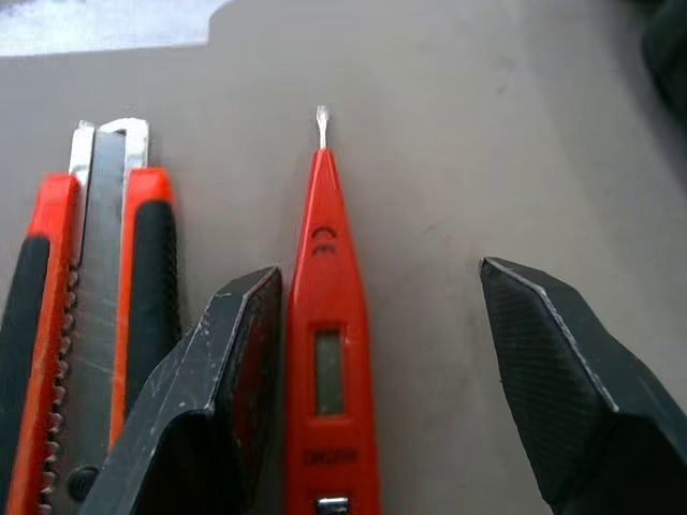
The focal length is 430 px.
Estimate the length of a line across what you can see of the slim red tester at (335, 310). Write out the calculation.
Actual size ≈ 1.7 cm
Edges: (288, 310), (366, 310)
Size in the image = 366 − 288 = 78 px
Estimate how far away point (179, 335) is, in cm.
9.6
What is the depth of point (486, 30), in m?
0.14
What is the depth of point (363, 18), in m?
0.14
